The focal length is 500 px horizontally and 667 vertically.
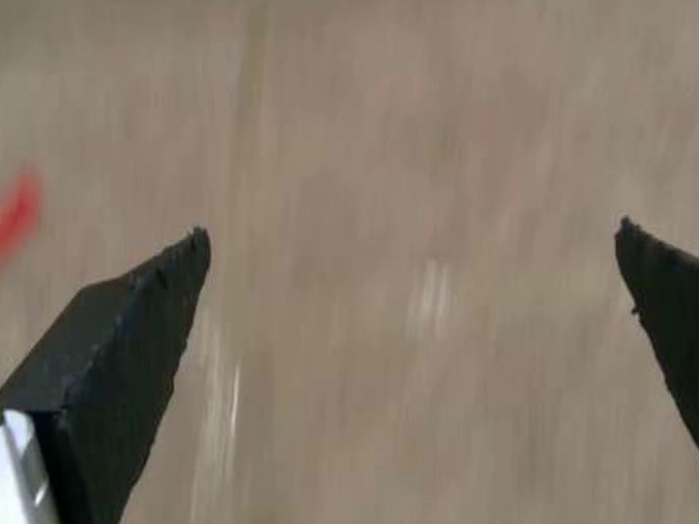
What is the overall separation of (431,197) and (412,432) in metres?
0.27

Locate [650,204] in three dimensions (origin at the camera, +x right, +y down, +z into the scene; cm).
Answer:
(40.5, -5.8, 65.1)

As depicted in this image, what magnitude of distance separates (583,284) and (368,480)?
0.32 m

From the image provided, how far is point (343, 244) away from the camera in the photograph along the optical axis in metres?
0.66

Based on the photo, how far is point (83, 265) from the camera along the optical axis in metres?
0.68

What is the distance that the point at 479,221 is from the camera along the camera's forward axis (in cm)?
66.2

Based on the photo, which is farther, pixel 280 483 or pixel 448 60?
pixel 448 60

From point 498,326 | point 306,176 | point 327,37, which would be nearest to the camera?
point 498,326

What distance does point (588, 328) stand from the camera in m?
0.56

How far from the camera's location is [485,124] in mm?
762

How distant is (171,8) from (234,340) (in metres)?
0.66

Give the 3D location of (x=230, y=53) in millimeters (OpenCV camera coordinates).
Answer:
(-216, -286, 918)

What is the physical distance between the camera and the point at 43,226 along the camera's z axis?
0.72 m

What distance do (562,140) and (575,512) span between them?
1.389 ft

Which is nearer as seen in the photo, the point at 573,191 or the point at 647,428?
the point at 647,428

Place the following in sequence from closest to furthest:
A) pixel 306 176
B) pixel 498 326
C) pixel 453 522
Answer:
pixel 453 522, pixel 498 326, pixel 306 176

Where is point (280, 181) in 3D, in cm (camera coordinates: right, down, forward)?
(-9.9, -8.8, 73.3)

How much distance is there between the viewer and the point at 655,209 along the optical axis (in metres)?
0.65

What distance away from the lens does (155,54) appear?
937 millimetres

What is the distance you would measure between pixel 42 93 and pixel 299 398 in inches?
26.81

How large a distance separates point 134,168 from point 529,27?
2.288 feet

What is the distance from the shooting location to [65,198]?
0.75 metres

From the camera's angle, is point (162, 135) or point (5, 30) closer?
point (162, 135)
